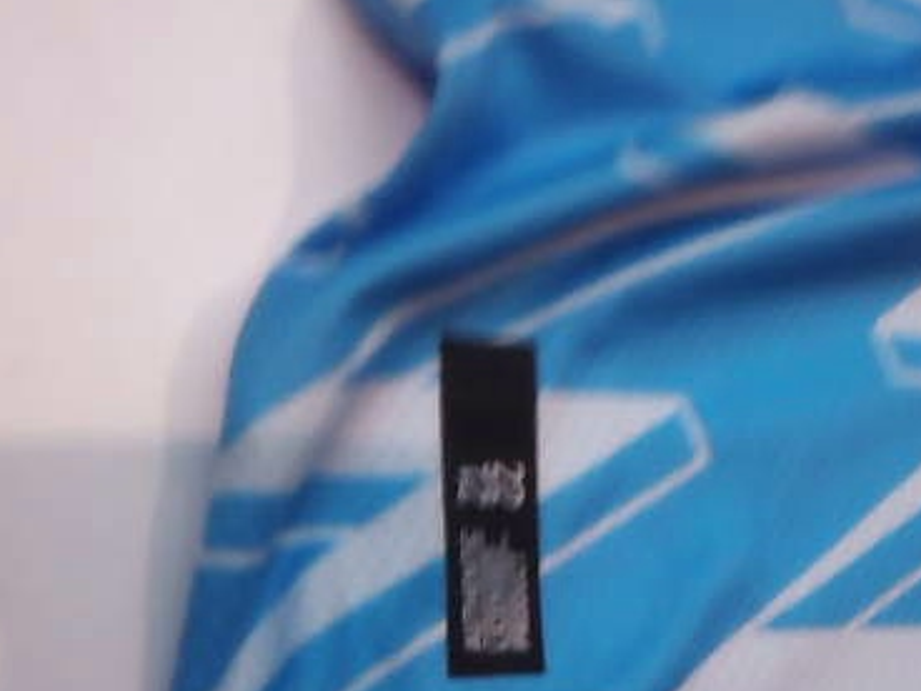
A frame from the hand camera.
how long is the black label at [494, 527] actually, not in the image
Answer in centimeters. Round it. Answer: 5 cm
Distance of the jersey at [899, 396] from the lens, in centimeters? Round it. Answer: 22 cm
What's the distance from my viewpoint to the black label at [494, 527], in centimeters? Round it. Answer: 18 cm
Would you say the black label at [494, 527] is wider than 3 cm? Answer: No
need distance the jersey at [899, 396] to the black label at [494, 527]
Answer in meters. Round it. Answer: 0.09 m
